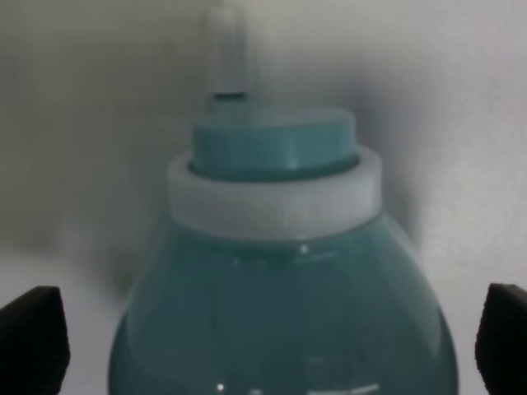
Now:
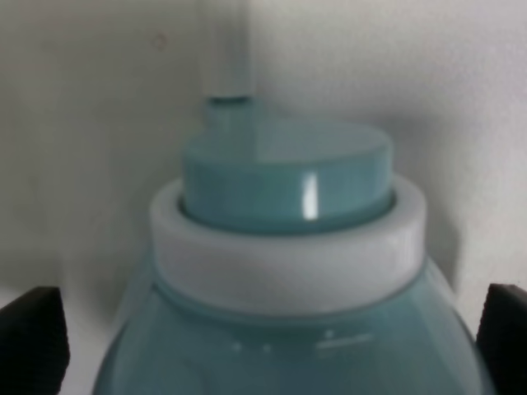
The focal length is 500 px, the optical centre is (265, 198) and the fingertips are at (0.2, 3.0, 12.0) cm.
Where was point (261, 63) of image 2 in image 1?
[256, 68]
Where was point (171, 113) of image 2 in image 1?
[181, 113]
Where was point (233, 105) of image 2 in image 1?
[233, 99]
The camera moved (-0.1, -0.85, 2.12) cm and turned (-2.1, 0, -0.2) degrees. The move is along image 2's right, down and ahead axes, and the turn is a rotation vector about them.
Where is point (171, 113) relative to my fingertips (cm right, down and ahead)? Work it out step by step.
Match in image 1: (181, 113)
Lens distortion: small
With the camera's turn undone = (181, 113) rotated by (2.1, 0, 0.2) degrees = (181, 94)
Parallax in y = 94 − 113 = -19 px
Pixels from centre = 94 − 198 = -104 px
Depth = (focal length × move down − pixels from centre × move ahead) / parallax = (500 × (-0.85) − (-104) × 2.12) / (-19) = (-425 − (-220.48)) / (-19) = -204.52 / (-19) = 10.8 cm
Right of the camera = (x − centre x) × depth / focal length = (171 − 265) × 10.8 / 500 = -2.0 cm
Down from the camera = (y − centre y) × depth / focal length = (113 − 198) × 10.8 / 500 = -1.8 cm
From the fingertips = (right, down, depth) − fingertips = (-2.0, -1.8, 10.8) − (0.2, 3.0, 12.0) = (-2.2, -4.8, -1.2) cm
Would closing now pinch that exact spot? no
